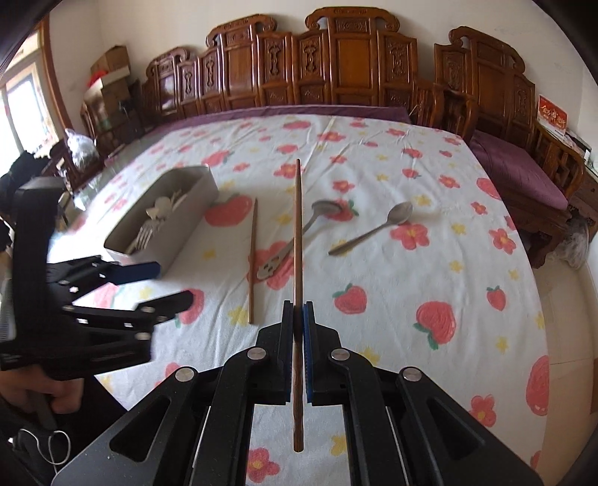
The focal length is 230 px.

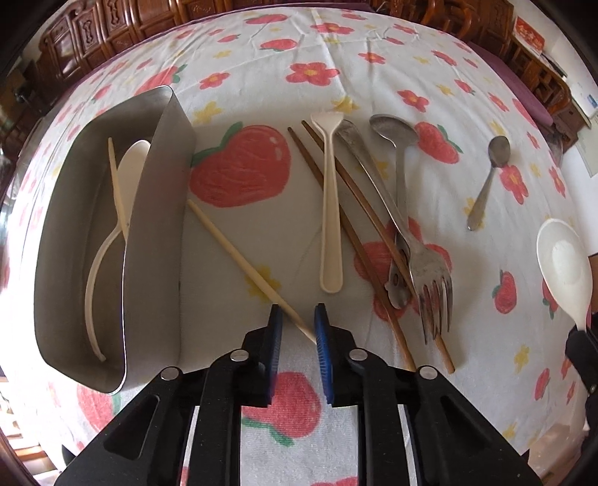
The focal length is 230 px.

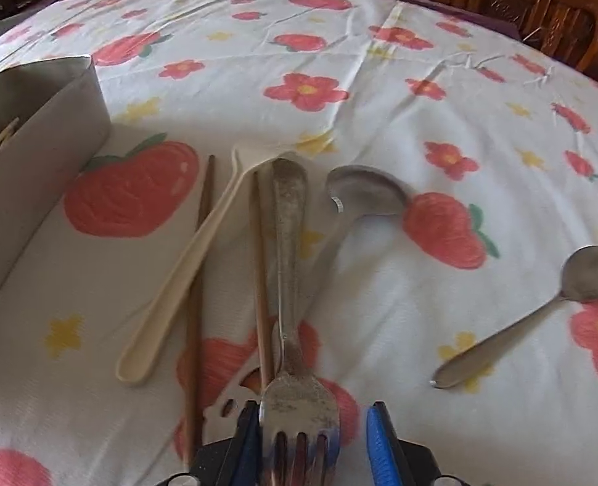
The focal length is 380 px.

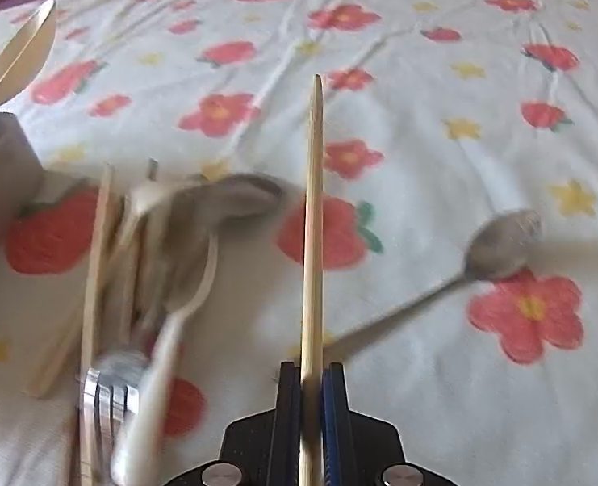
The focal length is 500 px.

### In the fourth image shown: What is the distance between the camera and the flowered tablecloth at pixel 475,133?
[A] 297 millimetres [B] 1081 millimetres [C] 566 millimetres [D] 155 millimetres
A

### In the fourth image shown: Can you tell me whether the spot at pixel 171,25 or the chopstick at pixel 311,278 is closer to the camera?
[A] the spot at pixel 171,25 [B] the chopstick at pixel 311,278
B

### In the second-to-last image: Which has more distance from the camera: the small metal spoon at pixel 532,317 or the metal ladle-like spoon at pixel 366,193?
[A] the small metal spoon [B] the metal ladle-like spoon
B

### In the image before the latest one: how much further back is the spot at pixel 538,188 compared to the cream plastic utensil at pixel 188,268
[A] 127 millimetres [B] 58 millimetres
B

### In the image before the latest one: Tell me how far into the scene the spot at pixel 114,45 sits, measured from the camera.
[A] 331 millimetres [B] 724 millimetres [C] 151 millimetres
A

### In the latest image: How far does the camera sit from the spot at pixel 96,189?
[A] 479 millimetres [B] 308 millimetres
B

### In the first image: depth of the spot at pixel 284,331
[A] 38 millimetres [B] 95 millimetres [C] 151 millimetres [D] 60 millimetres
B

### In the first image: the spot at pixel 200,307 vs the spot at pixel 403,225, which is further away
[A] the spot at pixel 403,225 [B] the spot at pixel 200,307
A

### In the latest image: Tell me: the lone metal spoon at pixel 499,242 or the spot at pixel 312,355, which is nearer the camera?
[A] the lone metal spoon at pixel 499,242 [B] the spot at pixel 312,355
B

